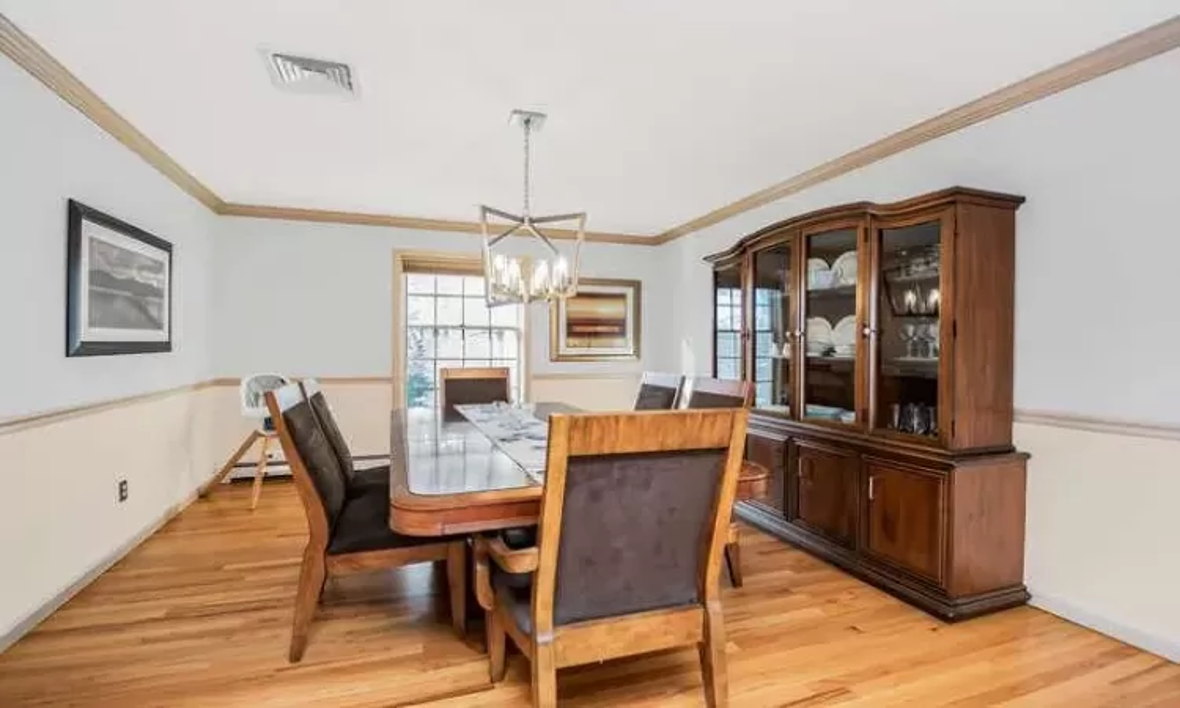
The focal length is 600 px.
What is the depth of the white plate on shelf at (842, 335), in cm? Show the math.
Opposite edges: (845, 316), (845, 355)
Physical size ≈ 20.2 cm
Apparent size = 355 - 316 = 39 px
Distance from the camera = focal length * physical size / apparent size = 600 * 20.2 / 39 = 310.8 cm
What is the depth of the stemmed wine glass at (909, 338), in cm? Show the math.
Opposite edges: (908, 323), (907, 358)
Physical size ≈ 15.9 cm
Apparent size = sqrt((908 - 907)^2 + (358 - 323)^2) = 35 px
Distance from the camera = focal length * physical size / apparent size = 600 * 15.9 / 35 = 272.6 cm
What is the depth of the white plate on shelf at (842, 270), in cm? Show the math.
Opposite edges: (845, 251), (845, 285)
Physical size ≈ 17.3 cm
Apparent size = 285 - 251 = 34 px
Distance from the camera = focal length * physical size / apparent size = 600 * 17.3 / 34 = 305.3 cm
